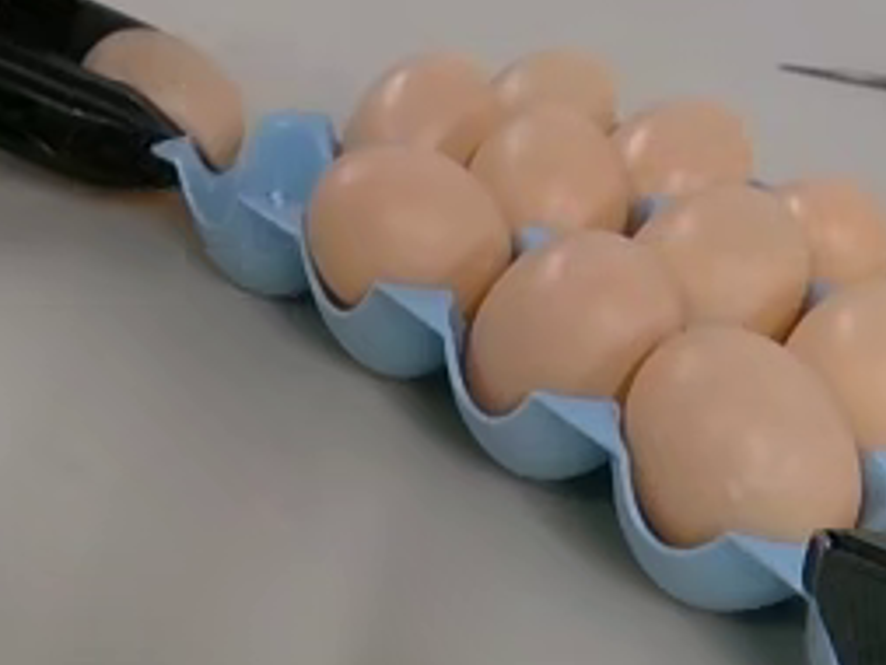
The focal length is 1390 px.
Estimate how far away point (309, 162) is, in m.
0.362
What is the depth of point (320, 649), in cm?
25.6
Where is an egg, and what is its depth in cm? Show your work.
Pixel: (737, 435)
Opposite edges: (628, 438), (849, 430)
Size in pixels = √((849 − 628)² + (438 − 430)²) = 221 px
Actual size ≈ 4.3 cm
Distance = focal length × actual size ÷ size in pixels = 1390 × 4.3 ÷ 221 = 27.0 cm
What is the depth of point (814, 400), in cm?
27.2
